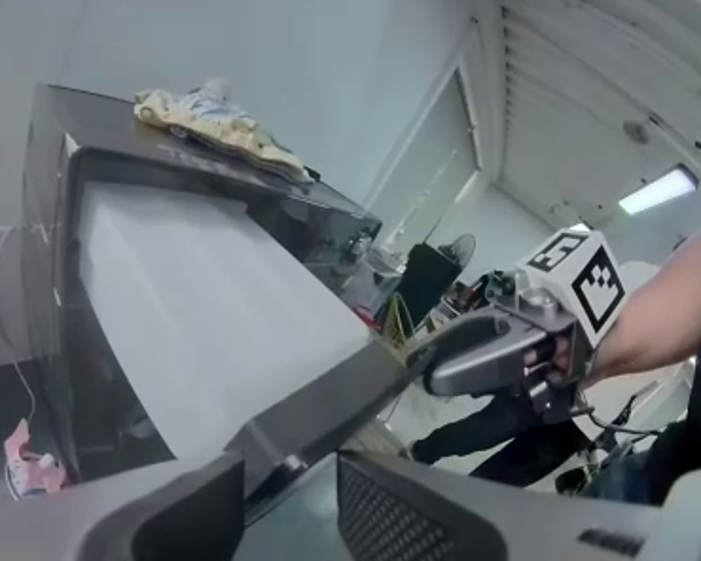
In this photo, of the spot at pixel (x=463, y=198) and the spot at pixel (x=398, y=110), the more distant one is the spot at pixel (x=463, y=198).
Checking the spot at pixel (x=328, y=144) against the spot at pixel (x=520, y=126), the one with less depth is the spot at pixel (x=328, y=144).
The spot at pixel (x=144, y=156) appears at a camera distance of 0.6 ft.
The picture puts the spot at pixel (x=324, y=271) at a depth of 1.8 ft.
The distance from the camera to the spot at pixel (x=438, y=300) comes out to 9.5 ft.
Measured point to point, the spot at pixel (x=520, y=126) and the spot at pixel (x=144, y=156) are 14.6 ft apart.
